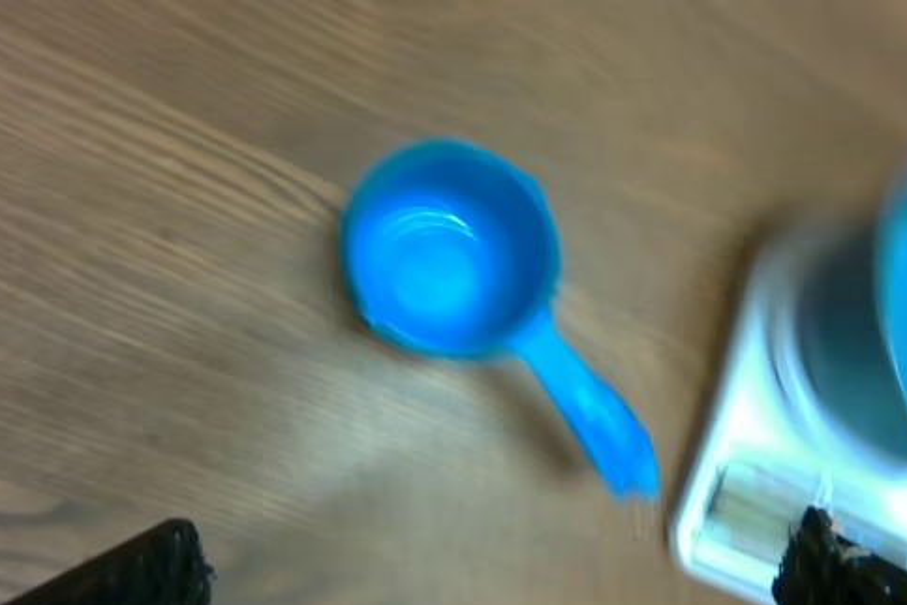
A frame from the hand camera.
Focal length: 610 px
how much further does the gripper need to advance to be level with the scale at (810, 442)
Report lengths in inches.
Around 7.6 in forward.

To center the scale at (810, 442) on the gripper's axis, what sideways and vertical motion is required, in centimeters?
It's 16.0 cm right and 11.7 cm down.

